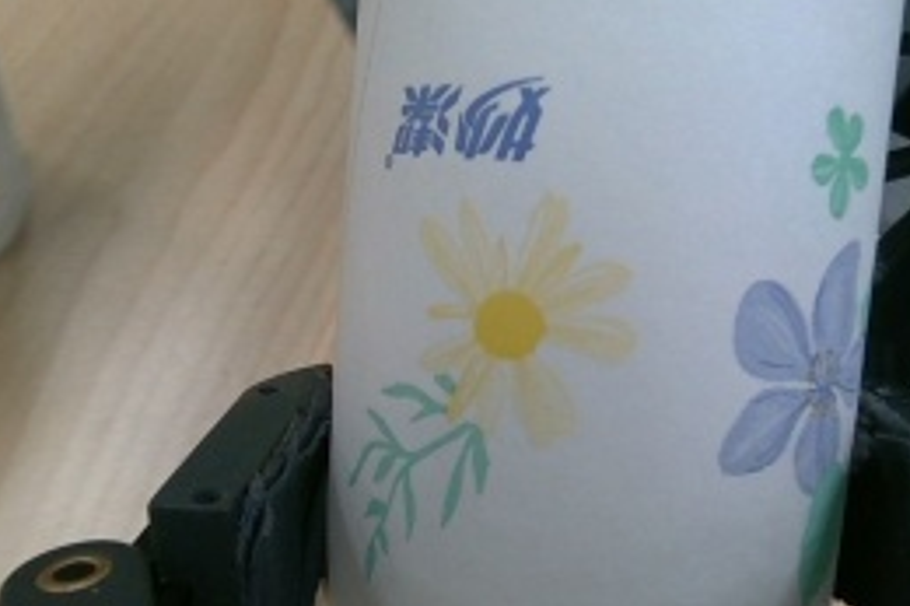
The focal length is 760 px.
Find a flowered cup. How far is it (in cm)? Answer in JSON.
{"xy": [621, 138], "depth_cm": 6.5}
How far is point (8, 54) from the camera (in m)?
0.242
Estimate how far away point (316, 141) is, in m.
0.262
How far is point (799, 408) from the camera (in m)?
0.072
